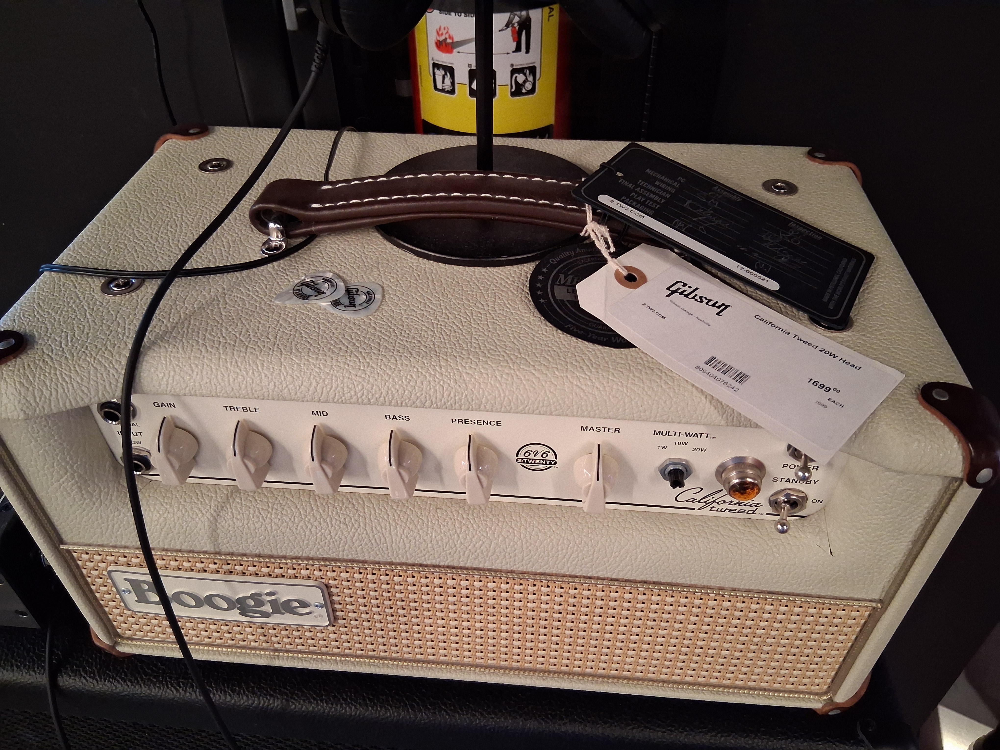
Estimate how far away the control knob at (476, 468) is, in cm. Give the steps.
Opposite edges: (483, 445), (468, 503)
Actual size ≈ 2.4 cm
Size in the image = √((483 − 468)² + (503 − 445)²) = 60 px
Focal length ≈ 750 px
Depth = focal length × actual size / size in the image = 750 × 2.4 / 60 = 30.0 cm
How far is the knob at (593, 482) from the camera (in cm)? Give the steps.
Opposite edges: (587, 453), (603, 512)
Actual size ≈ 2.4 cm
Size in the image = √((603 − 587)² + (512 − 453)²) = 61 px
Depth = focal length × actual size / size in the image = 750 × 2.4 / 61 = 29.5 cm
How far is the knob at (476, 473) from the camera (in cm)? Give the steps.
Opposite edges: (474, 433), (474, 504)
Actual size ≈ 2.8 cm
Size in the image = 504 − 433 = 71 px
Depth = focal length × actual size / size in the image = 750 × 2.8 / 71 = 29.6 cm
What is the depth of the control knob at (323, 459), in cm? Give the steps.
Opposite edges: (332, 436), (317, 493)
Actual size ≈ 2.4 cm
Size in the image = √((332 − 317)² + (493 − 436)²) = 59 px
Depth = focal length × actual size / size in the image = 750 × 2.4 / 59 = 30.5 cm
